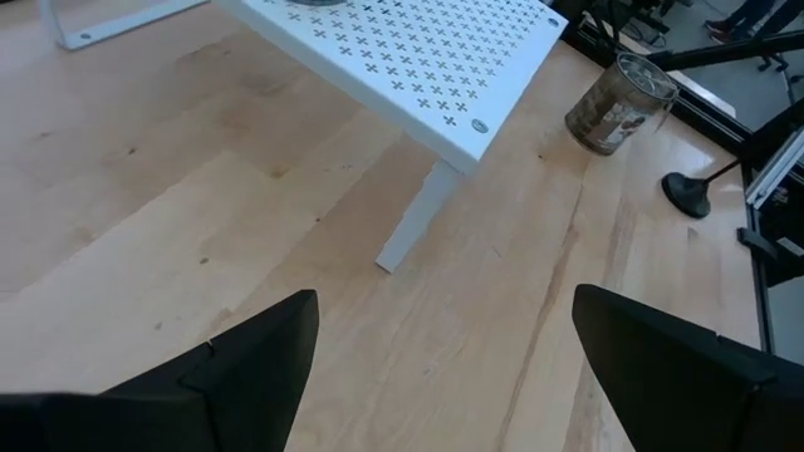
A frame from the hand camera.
Should the TCP slide left or right to align with the cup? Return JSON. Answer: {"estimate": "right"}
Is the gripper going to be short of the cup even after moving 740mm in the direction it points? Return JSON. Answer: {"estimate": false}
how far up or down should you move the gripper, in its own frame, to line up on the cup? (Unit: millimetres) Return JSON. Count up as positive. Answer: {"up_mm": 35}
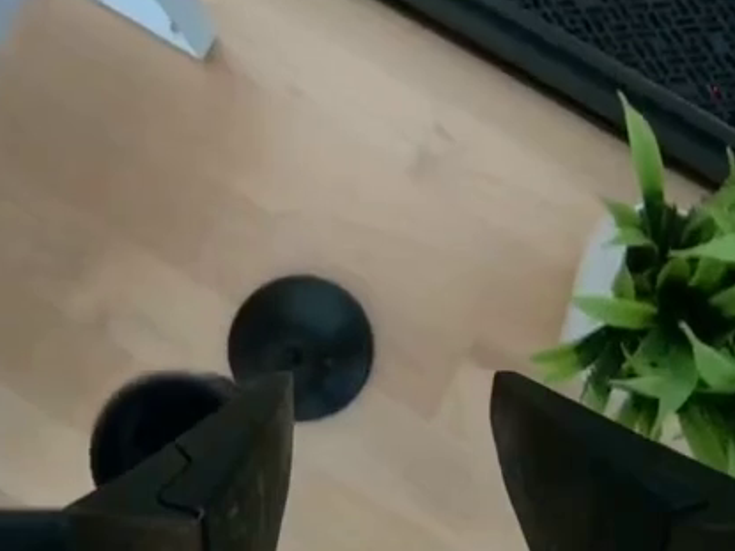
Should the TCP slide left or right to align with the board at (x=300, y=344)? Return JSON. Answer: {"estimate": "left"}
Is the gripper going to be short of the board at (x=300, y=344) even after moving 70mm in the direction it points? Return JSON. Answer: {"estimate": true}
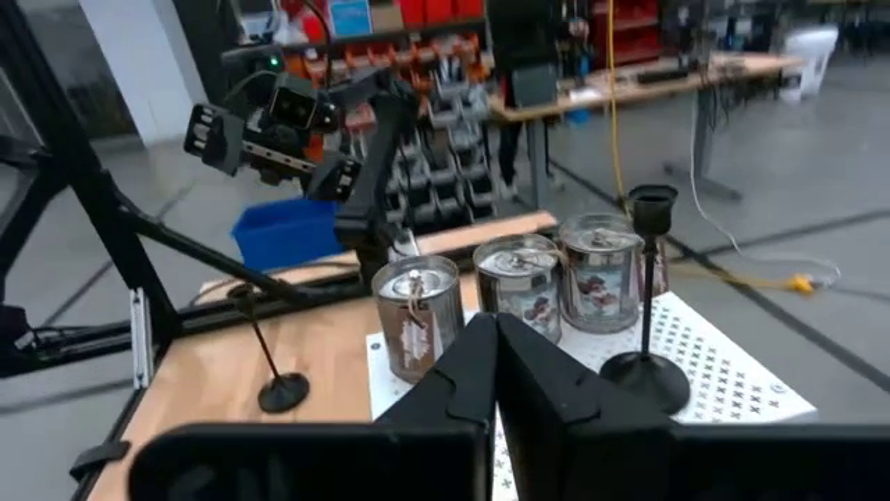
Should the TCP slide left or right to align with the black holder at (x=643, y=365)? Return JSON. Answer: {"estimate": "right"}
Is the gripper going to be short of the black holder even after moving 440mm in the direction it points? Return JSON. Answer: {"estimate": false}
